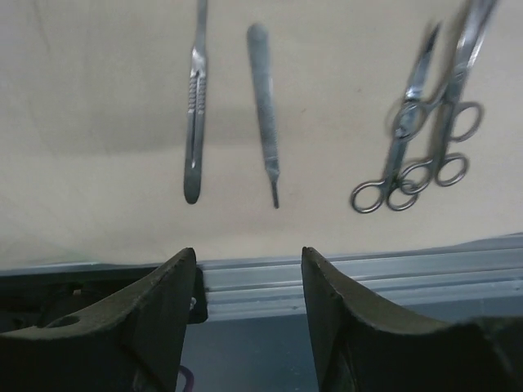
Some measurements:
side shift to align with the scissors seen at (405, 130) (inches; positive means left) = -4.1
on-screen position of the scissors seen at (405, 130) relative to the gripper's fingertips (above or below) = above
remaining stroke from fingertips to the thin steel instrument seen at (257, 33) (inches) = 4.1
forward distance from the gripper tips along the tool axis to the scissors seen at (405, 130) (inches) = 3.8
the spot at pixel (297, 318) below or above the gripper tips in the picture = below
